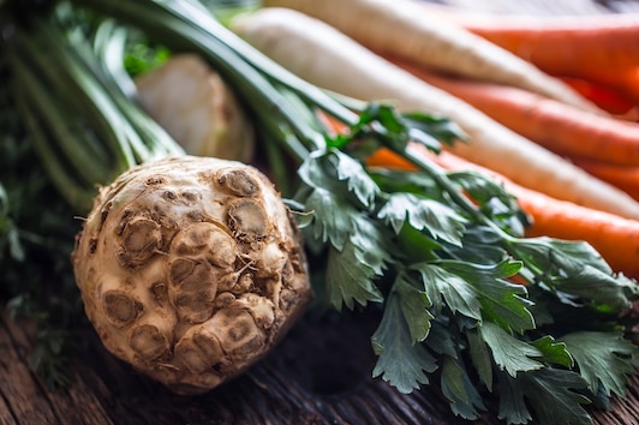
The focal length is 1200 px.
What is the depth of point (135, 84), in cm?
70.8
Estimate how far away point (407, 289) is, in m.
0.538
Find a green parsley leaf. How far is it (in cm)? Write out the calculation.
Position in the image: (578, 273)
Edge pixels: (517, 243), (633, 300)
Size in the image = √((633 − 517)² + (300 − 243)²) = 129 px
True size ≈ 6.0 cm
Distance = focal length × true size ÷ size in the image = 1200 × 6.0 ÷ 129 = 55.8 cm
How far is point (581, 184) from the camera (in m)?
0.651
